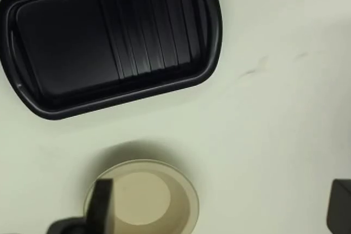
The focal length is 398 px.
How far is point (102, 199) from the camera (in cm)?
13.7
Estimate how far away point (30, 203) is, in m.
0.569
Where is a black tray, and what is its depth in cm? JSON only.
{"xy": [63, 50], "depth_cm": 48.4}
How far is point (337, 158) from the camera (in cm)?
57.4
